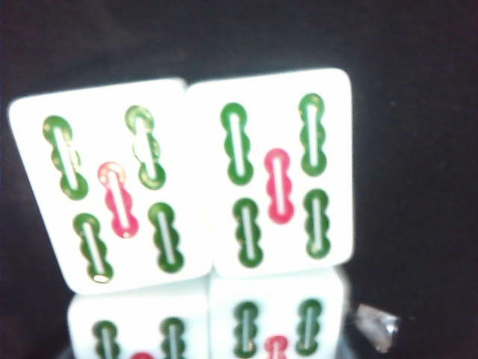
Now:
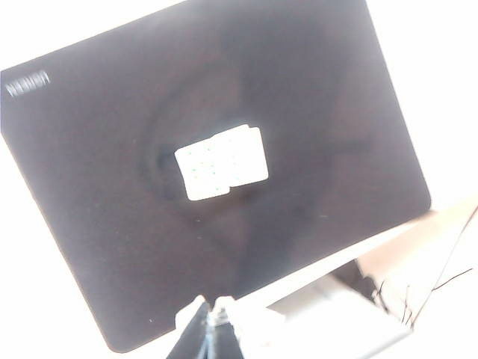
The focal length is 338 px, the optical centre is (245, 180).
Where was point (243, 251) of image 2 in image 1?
out of view
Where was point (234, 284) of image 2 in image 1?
out of view
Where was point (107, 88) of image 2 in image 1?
out of view
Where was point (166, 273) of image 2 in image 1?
out of view
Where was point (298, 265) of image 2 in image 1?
out of view
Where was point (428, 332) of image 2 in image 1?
out of view
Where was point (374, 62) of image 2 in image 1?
out of view
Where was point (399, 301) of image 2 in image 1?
out of view
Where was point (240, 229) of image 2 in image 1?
out of view
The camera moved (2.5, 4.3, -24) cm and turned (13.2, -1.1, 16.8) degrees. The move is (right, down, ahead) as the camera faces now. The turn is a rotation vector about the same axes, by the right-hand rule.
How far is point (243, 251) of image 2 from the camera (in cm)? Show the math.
Same point in image 1: out of view, so can't triangulate
Estimated depth ~ 34.2 cm
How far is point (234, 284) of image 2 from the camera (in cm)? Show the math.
Same point in image 1: out of view, so can't triangulate
Estimated depth ~ 34.4 cm
